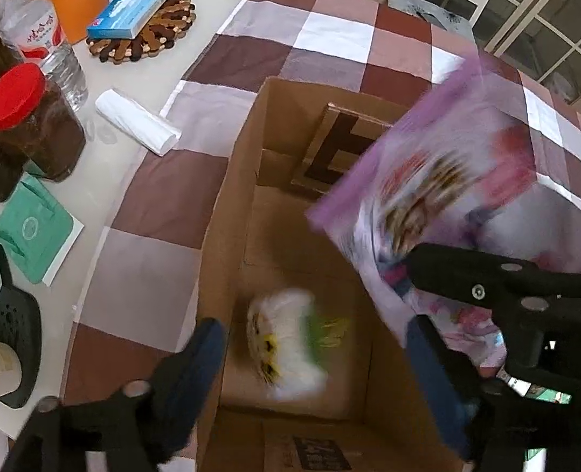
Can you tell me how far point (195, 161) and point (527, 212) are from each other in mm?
315

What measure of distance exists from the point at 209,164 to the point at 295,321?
0.197m

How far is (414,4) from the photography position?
99.3cm

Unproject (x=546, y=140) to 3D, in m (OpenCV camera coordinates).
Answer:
(0.468, -0.178, 0.461)

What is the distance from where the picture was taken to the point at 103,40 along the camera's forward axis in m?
0.361

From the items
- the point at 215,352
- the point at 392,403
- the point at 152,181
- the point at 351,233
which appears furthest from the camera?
the point at 152,181

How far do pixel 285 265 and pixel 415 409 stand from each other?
0.179 metres

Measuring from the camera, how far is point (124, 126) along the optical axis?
13.17 inches

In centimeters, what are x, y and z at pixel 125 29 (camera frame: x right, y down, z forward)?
(-22.8, -27.4, 34.3)

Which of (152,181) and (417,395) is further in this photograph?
(152,181)

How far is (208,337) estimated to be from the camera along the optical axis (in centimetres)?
10.7

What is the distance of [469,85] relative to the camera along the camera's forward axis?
0.126 m

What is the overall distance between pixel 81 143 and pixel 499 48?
178.9 centimetres

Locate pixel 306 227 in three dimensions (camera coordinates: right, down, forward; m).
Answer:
(0.016, -0.008, 0.336)

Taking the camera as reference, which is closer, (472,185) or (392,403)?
(472,185)

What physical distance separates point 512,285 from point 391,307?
0.070 m

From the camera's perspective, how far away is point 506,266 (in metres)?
0.108

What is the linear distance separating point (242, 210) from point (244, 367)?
0.145 metres

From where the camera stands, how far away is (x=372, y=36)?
45.2cm

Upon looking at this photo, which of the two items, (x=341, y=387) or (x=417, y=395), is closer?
(x=417, y=395)

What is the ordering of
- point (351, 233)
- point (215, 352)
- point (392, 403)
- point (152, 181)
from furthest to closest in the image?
point (152, 181) > point (392, 403) > point (351, 233) > point (215, 352)

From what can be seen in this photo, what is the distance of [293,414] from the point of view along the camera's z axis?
11.11 inches

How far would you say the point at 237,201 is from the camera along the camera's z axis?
22.9 centimetres
